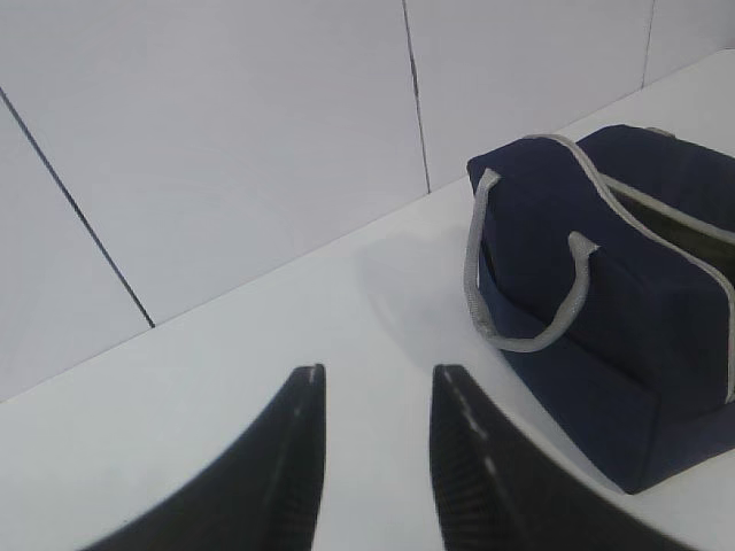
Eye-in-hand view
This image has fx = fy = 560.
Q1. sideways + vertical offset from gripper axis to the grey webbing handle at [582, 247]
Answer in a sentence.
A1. Go 0.131 metres to the right and 0.049 metres down.

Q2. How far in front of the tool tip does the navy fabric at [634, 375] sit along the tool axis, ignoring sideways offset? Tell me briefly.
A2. Looks like 0.206 metres.

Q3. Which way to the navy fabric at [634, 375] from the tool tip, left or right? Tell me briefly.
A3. Right, I think.

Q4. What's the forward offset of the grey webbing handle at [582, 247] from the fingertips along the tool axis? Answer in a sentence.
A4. I'd say 0.234 metres.

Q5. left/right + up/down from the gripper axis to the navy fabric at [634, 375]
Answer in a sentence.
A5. In the gripper frame, pointing the fingers straight at the navy fabric at [634, 375] calls for a shift of 0.163 metres to the right and 0.124 metres down.

